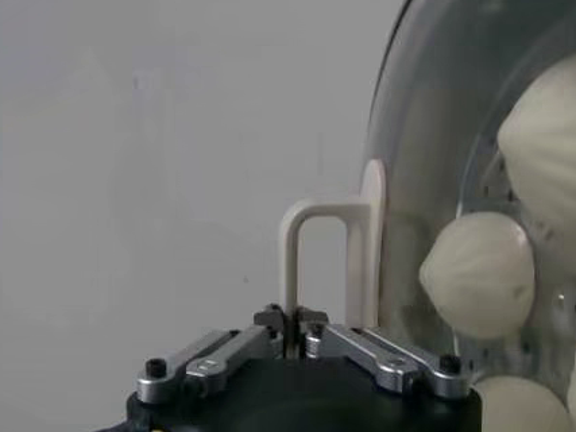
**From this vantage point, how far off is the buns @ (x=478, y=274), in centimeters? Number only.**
25.4

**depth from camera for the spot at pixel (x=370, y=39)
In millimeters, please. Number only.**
504

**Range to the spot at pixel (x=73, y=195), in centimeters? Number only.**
50.1

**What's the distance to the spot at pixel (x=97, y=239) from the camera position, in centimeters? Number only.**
50.8

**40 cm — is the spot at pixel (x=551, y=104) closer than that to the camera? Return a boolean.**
true

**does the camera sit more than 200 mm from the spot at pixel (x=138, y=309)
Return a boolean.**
true

